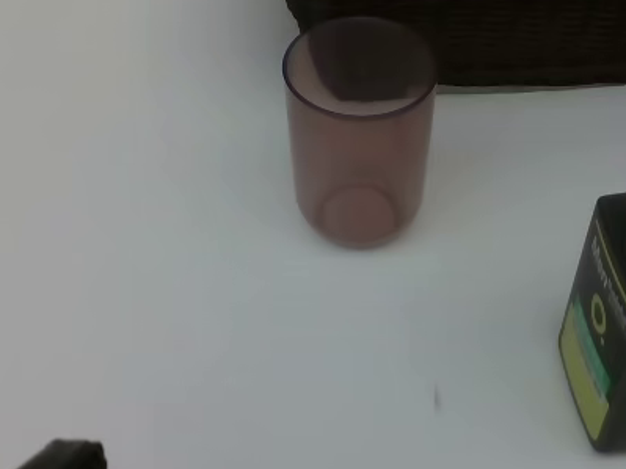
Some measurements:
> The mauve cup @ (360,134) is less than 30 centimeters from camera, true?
no
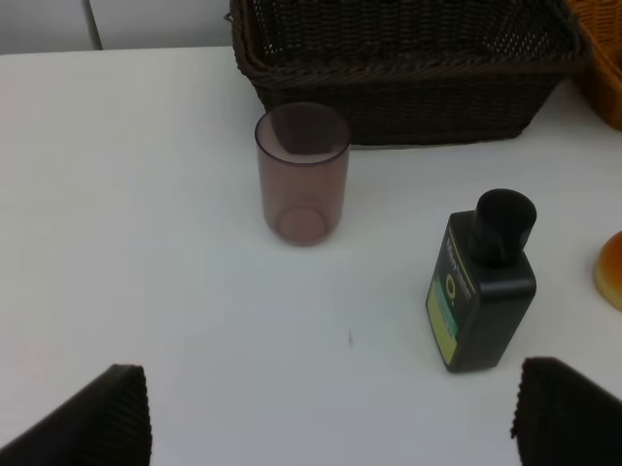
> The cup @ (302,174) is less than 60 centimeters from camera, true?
yes
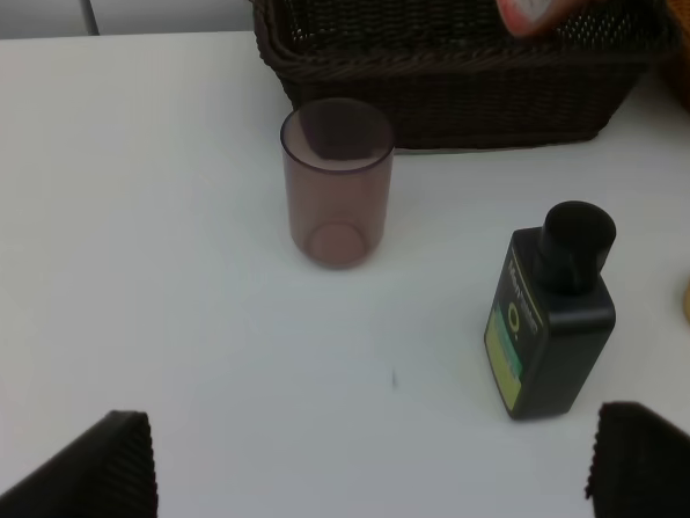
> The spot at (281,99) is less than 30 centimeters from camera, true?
no
